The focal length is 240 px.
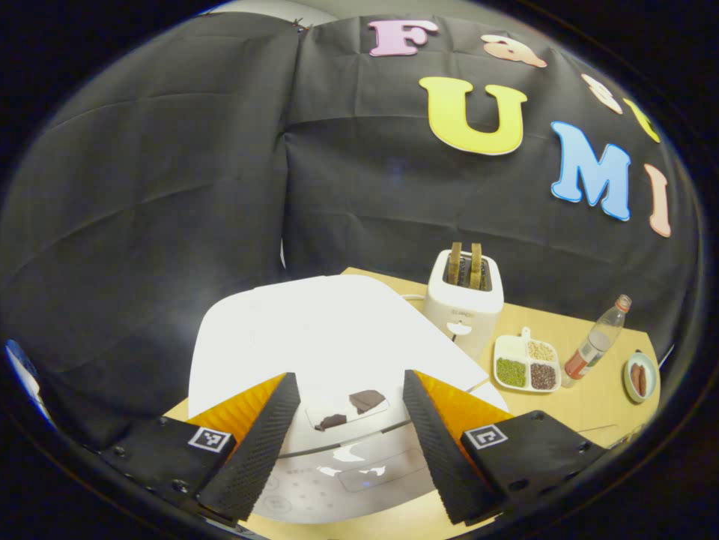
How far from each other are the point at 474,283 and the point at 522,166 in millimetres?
449

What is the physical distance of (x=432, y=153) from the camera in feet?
1.951

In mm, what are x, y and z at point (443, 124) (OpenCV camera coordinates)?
(249, -472, 539)

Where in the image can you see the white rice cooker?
(316, 330)

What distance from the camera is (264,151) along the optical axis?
0.749 m

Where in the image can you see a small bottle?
(595,341)

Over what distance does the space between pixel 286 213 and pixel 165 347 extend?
0.755 meters

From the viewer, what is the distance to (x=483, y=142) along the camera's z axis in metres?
0.519

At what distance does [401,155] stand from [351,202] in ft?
0.800

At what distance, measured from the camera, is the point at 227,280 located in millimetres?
801

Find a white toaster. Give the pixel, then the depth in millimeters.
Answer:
(465, 300), 364 millimeters

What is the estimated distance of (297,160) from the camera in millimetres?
772

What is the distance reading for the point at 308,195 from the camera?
81.4 cm

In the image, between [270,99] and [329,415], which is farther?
[270,99]

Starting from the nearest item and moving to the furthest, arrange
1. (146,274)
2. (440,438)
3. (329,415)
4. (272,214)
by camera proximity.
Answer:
1. (440,438)
2. (329,415)
3. (146,274)
4. (272,214)

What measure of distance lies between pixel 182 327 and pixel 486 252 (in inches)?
41.84

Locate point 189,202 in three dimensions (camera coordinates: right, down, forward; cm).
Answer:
(-52.5, -24.1, 58.1)

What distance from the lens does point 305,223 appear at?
0.876 metres

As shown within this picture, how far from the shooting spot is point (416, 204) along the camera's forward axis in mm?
687

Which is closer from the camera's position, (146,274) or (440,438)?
(440,438)
